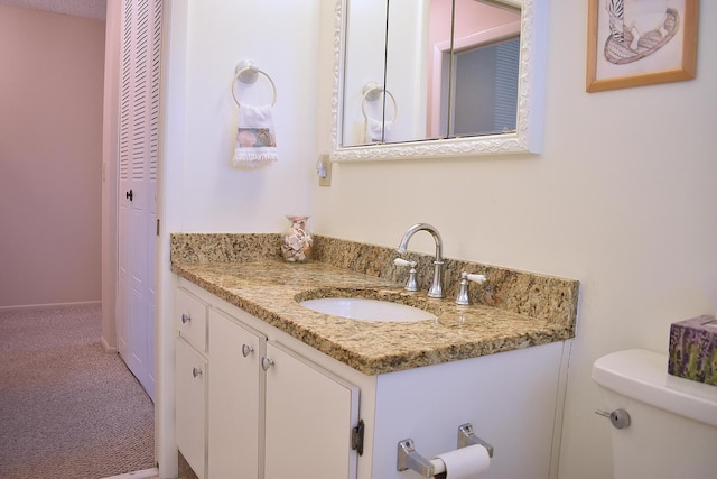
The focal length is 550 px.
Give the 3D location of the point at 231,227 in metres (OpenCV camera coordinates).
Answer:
(-0.46, -0.04, 2.02)

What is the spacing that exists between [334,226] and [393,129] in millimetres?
466

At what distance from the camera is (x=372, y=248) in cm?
181

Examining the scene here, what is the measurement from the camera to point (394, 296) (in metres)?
1.50

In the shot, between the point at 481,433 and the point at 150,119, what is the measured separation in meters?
2.10

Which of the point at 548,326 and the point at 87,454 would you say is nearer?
the point at 548,326

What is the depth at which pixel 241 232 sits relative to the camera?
6.69 ft

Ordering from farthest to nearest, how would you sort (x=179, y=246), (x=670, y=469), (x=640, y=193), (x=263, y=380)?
(x=179, y=246) → (x=263, y=380) → (x=640, y=193) → (x=670, y=469)

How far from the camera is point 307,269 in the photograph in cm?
187

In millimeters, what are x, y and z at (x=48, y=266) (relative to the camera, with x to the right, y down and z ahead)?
(-2526, 219, 4520)

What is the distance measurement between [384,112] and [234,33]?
0.64 meters

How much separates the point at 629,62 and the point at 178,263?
1475mm

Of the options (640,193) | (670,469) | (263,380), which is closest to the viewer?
(670,469)

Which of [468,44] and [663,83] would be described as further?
[468,44]

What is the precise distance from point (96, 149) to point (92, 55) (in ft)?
2.49

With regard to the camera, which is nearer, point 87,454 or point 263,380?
point 263,380

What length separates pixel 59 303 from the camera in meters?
4.57

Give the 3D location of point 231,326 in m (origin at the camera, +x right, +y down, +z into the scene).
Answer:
(-0.34, 0.23, 1.47)

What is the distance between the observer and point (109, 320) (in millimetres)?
3377

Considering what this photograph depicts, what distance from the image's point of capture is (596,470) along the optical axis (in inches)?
46.6

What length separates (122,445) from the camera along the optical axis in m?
2.19

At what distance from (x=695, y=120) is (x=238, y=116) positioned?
142cm

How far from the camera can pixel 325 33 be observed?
6.86 ft
